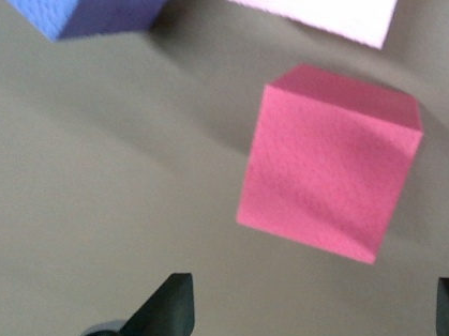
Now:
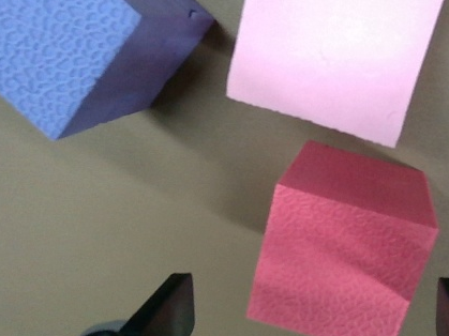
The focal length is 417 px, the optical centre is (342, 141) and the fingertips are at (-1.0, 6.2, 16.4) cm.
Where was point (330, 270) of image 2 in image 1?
[316, 173]
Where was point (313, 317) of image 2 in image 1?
[299, 221]
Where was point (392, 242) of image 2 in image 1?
[378, 146]
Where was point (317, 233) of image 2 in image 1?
[305, 135]
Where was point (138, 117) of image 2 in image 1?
[137, 39]
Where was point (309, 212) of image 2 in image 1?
[297, 114]
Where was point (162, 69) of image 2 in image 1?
out of view
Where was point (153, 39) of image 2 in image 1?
out of view
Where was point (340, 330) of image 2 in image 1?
[325, 235]
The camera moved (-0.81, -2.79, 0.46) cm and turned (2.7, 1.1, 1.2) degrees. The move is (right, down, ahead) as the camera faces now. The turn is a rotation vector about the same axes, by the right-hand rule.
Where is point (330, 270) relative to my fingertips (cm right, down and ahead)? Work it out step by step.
In image 1: (316, 173)
Lens distortion: small
Corrected for the turn = (316, 173) rotated by (-2.7, -1.1, -1.2) degrees = (309, 194)
Shift in y = 194 − 270 = -76 px
Pixels from centre = 194 − 141 = 53 px
Depth = (focal length × move down − pixels from centre × move ahead) / shift = (417 × (-2.79) − 53 × 0.46) / (-76) = (-1163.43 − 24.38) / (-76) = -1187.81 / (-76) = 15.6 cm
Right of the camera = (x − centre x) × depth / focal length = (330 − 342) × 15.6 / 417 = -0.4 cm
Down from the camera = (y − centre y) × depth / focal length = (270 − 141) × 15.6 / 417 = 4.8 cm
Offset = (right, down, depth) − fingertips = (-0.4, 4.8, 15.6) − (-1.0, 6.2, 16.4) = (0.6, -1.4, -0.8) cm
Is that point where the fingertips would close? maybe
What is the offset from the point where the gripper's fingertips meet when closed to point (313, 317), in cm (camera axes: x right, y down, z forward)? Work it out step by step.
In image 1: (299, 221)
Lens distortion: small
Corrected for the turn = (299, 221) rotated by (-2.7, -1.1, -1.2) degrees = (292, 243)
Shift in y = 243 − 317 = -74 px
Pixels from centre = 243 − 141 = 102 px
Depth = (focal length × move down − pixels from centre × move ahead) / shift = (417 × (-2.79) − 102 × 0.46) / (-74) = (-1163.43 − 46.92) / (-74) = -1210.35 / (-74) = 16.4 cm
Right of the camera = (x − centre x) × depth / focal length = (313 − 342) × 16.4 / 417 = -1.1 cm
Down from the camera = (y − centre y) × depth / focal length = (317 − 141) × 16.4 / 417 = 6.9 cm
Offset = (right, down, depth) − fingertips = (-1.1, 6.9, 16.4) − (-1.0, 6.2, 16.4) = (-0.1, 0.7, 0.0) cm
Is that point where the fingertips would close? yes
